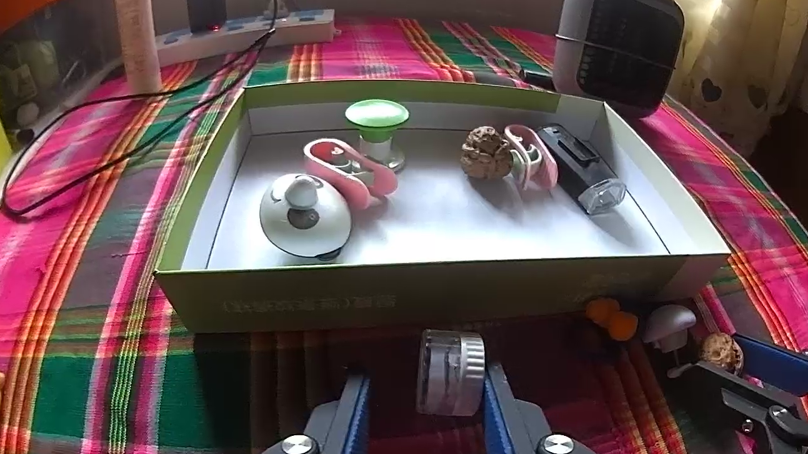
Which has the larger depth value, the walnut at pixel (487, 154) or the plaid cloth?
The walnut
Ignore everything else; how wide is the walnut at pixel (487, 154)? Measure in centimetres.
Roughly 2.5 cm
